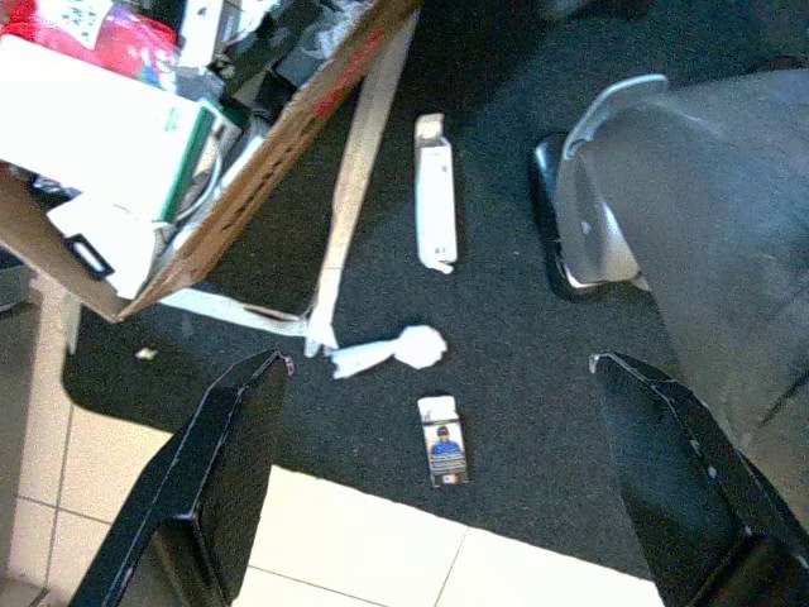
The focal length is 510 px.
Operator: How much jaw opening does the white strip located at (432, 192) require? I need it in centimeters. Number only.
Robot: 4.4
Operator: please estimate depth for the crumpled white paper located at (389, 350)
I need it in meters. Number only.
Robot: 0.623
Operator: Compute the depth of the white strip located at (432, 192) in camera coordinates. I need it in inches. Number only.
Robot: 22.3
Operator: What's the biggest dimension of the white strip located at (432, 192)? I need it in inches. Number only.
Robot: 6.8
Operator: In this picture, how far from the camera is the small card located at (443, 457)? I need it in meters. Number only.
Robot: 0.652
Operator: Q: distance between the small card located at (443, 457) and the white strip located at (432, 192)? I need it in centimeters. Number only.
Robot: 33.5
